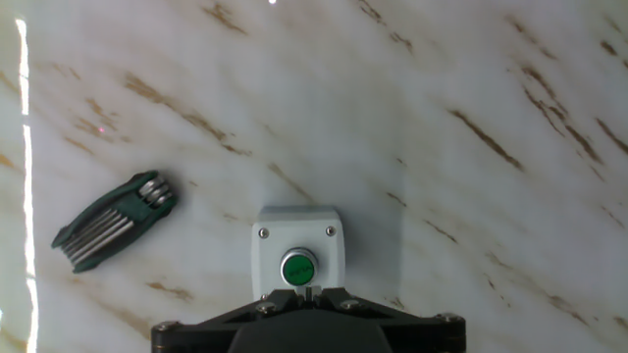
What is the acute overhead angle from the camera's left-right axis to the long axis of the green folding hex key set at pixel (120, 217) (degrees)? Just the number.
34
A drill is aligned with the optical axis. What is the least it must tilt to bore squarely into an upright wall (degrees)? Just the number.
84
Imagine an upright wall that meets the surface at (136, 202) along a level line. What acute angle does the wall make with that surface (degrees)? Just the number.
88
